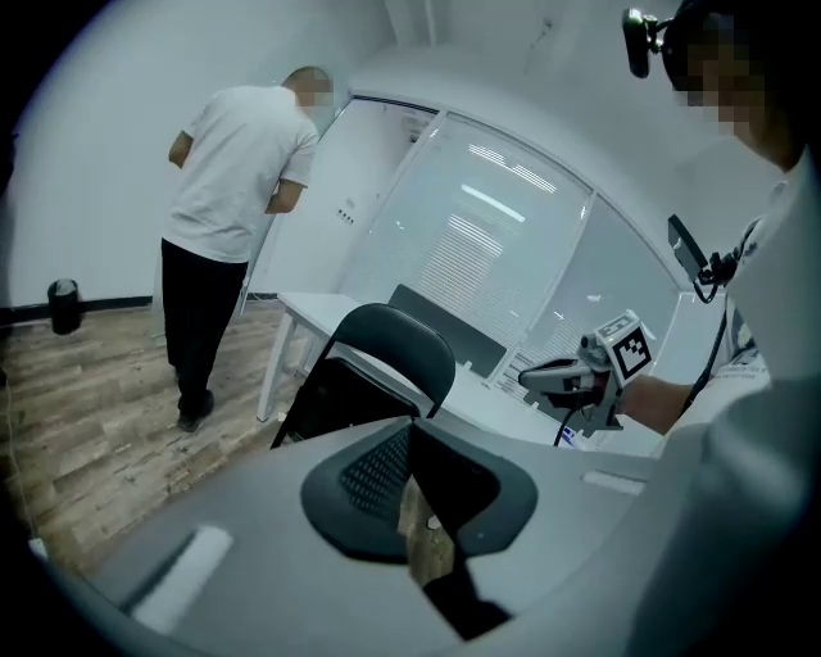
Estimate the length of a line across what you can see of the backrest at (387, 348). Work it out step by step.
Actual size ~ 39.6 cm
Edges: (342, 322), (451, 384)
Size in the image = sqrt((451 - 342)**2 + (384 - 322)**2) = 125 px
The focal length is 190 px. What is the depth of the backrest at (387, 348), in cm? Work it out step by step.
Depth = focal length * actual size / size in the image = 190 * 39.6 / 125 = 60.2 cm
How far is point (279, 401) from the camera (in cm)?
104.1
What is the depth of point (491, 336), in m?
1.099
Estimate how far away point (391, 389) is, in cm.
59.5
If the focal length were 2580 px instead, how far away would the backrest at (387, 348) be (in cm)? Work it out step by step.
Depth = focal length * actual size / size in the image = 2580 * 39.6 / 125 = 817.3 cm
